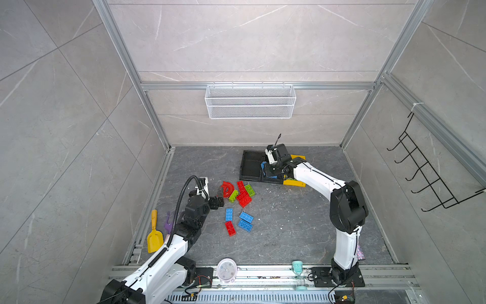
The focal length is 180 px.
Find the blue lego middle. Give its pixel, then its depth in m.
(243, 215), 0.905 m
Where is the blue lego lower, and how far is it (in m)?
(246, 225), 0.870 m
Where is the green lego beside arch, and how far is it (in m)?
(234, 194), 0.969 m
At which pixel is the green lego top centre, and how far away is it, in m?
(251, 192), 0.991 m
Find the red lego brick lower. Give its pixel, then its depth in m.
(230, 228), 0.865 m
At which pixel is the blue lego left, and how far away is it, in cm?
(229, 212), 91.8 cm
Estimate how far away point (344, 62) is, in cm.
87.1
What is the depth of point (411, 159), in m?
0.740
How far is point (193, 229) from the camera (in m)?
0.625
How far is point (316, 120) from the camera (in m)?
1.117
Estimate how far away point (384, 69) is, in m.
0.869
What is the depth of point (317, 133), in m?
1.199
